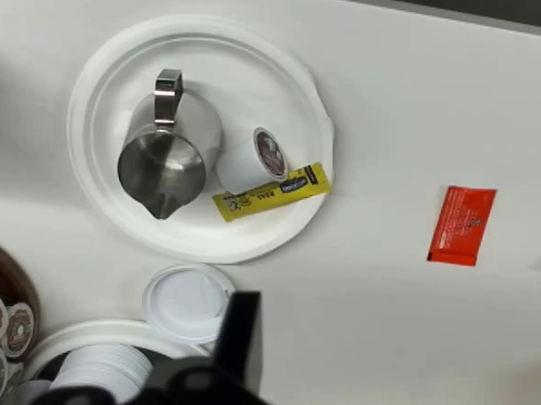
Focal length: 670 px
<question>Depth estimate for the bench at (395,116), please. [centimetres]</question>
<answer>57.3</answer>
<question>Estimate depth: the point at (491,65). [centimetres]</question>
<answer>55.0</answer>
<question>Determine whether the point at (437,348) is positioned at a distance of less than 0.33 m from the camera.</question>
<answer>no</answer>
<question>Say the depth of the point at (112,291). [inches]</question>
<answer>26.1</answer>
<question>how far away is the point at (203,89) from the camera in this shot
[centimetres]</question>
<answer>56.3</answer>
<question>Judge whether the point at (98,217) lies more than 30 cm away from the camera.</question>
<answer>yes</answer>
